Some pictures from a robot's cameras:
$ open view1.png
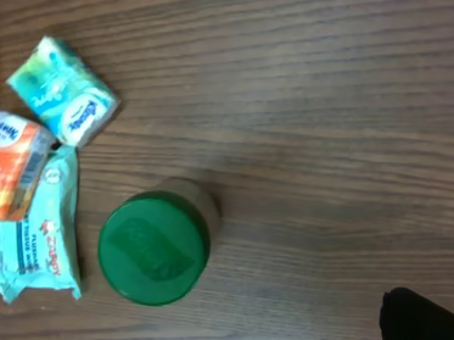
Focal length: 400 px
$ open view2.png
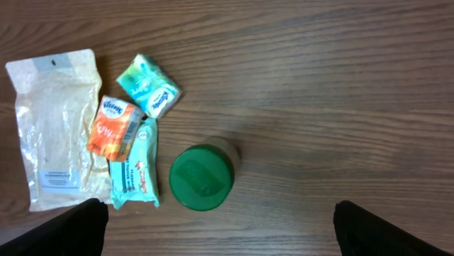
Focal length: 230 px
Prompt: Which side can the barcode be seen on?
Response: left

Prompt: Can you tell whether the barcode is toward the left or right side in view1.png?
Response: left

